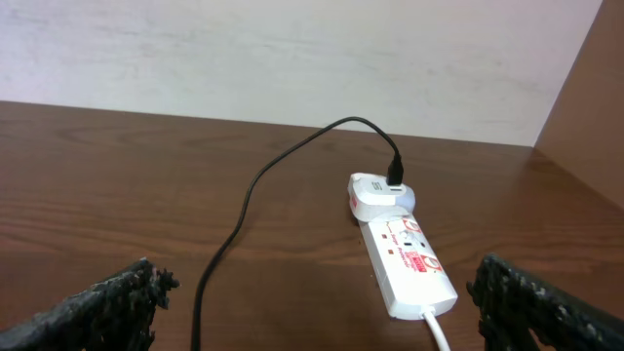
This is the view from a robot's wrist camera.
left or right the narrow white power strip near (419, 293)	Right.
